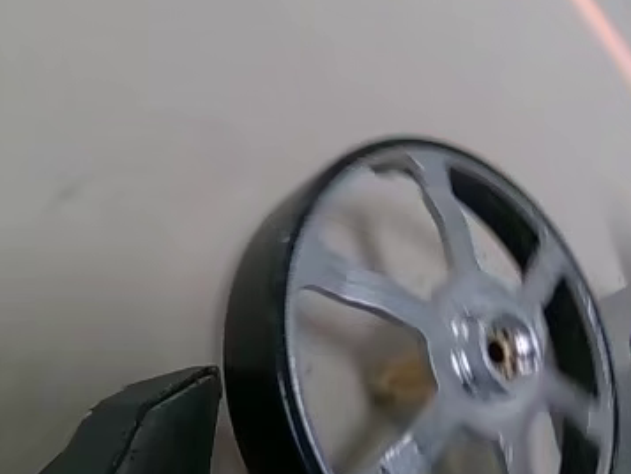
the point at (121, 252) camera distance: 0.114 m
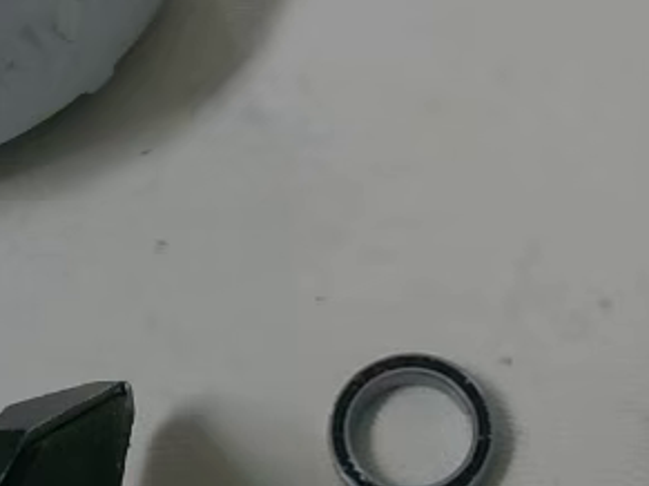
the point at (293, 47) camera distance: 0.148 m
